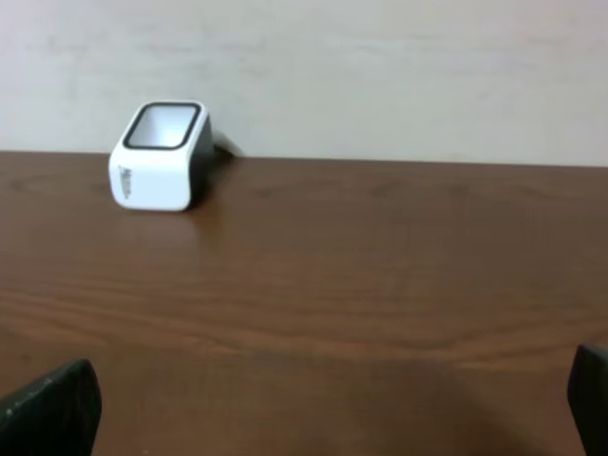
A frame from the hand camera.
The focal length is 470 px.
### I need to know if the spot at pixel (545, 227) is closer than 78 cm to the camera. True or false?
True

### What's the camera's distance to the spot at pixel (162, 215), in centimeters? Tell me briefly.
The depth of the spot at pixel (162, 215) is 50.3 cm.

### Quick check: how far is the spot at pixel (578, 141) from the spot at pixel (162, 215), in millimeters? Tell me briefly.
From the spot at pixel (578, 141) to the spot at pixel (162, 215) it is 499 mm.

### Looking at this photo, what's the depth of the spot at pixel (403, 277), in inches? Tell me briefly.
From where the picture was taken, the spot at pixel (403, 277) is about 15.5 in away.

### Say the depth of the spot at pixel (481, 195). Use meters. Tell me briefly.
In camera coordinates, the spot at pixel (481, 195) has a depth of 0.514 m.

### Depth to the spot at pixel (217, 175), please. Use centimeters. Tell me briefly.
From where the picture was taken, the spot at pixel (217, 175) is about 58.5 cm away.

